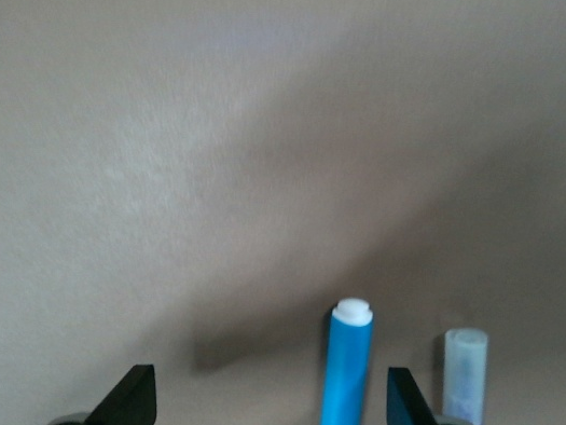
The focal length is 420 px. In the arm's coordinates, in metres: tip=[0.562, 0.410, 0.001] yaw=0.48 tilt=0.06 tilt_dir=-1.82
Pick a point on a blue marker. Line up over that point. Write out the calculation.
Blue marker: pixel (343, 393)
Going straight down, the gripper lands at: (278, 367)
Gap right in the image ≈ 0.026 m
Gap up in the image ≈ -0.004 m
Image right, in the arm's axes = (cos(yaw), sin(yaw)) = (cos(0.48), sin(0.48)) = (0.887, 0.462)
Image up, in the arm's axes = (-sin(yaw), cos(yaw)) = (-0.462, 0.887)
Move = gap right · image right + gap up · image up = 0.026 · (0.887, 0.462) + (-0.004) · (-0.462, 0.887) = (0.025, 0.008) m
Target = tip + move = (0.562, 0.410) + (0.025, 0.008) = (0.587, 0.418) m
Distance to move = √(0.025² + 0.008²) = 0.026 m
Lined up before moving (within 0.02 m)? 0.026 ≥ 0.02, so no
